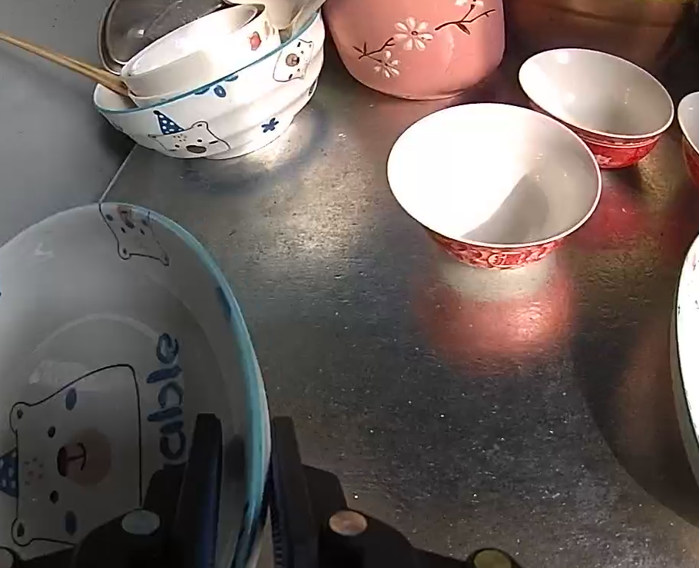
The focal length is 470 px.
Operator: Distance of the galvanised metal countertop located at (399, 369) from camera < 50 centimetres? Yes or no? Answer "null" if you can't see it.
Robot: yes
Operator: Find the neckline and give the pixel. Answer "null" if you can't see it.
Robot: null
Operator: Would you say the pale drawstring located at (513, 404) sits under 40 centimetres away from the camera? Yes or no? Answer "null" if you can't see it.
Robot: null
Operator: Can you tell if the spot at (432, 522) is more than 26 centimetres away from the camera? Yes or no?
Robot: no
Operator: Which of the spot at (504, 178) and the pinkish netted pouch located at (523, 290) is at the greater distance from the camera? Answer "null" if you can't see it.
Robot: null
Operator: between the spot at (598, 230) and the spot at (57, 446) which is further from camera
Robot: the spot at (598, 230)
